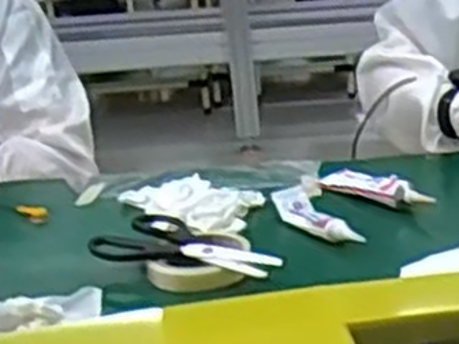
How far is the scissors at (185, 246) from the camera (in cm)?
99.7
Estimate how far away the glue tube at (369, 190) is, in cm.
114.8
